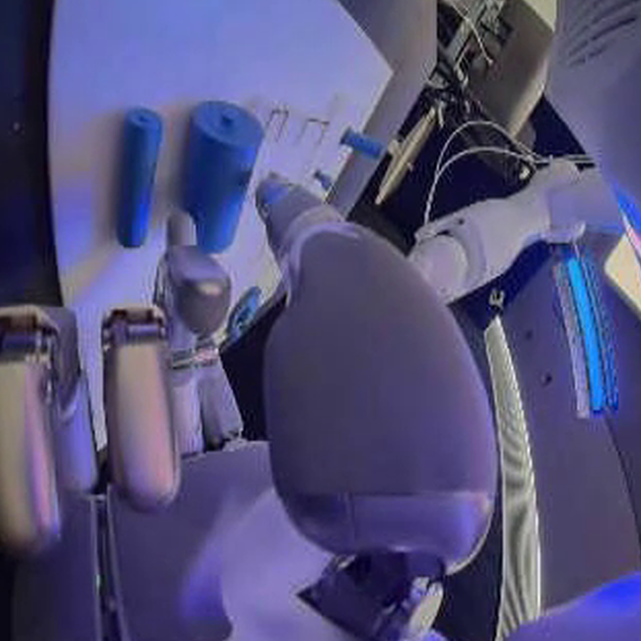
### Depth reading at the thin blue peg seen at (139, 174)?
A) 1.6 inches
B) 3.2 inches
B) 3.2 inches

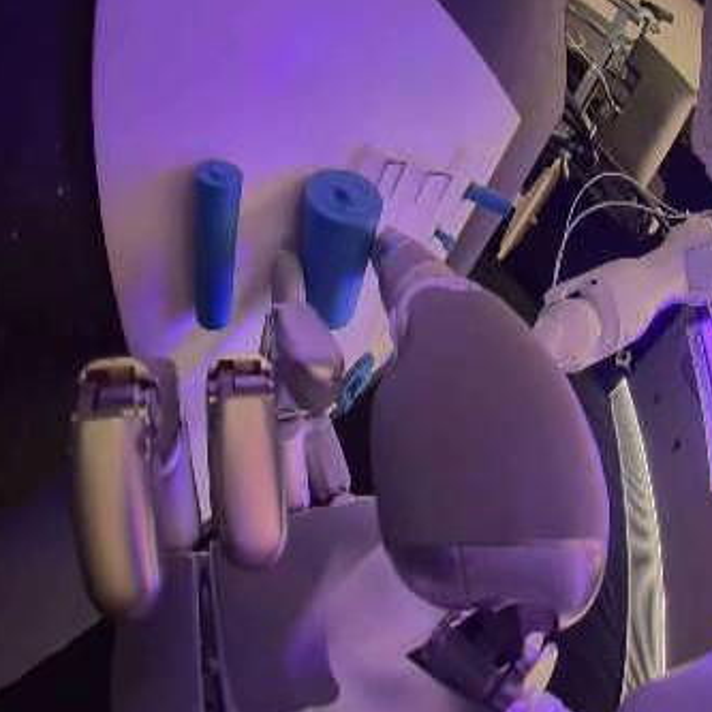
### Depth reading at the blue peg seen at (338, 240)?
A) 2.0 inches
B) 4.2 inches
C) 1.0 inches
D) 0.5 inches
B) 4.2 inches

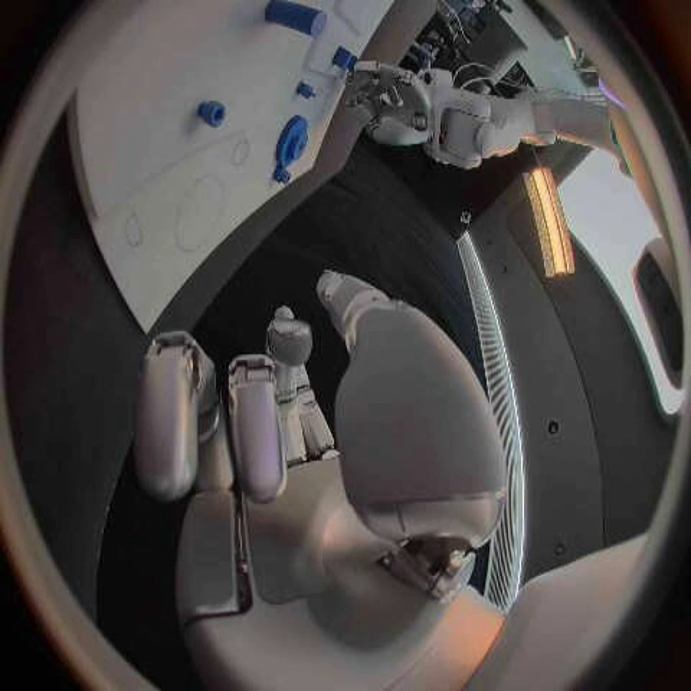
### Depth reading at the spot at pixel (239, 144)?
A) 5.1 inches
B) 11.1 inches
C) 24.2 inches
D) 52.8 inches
A) 5.1 inches

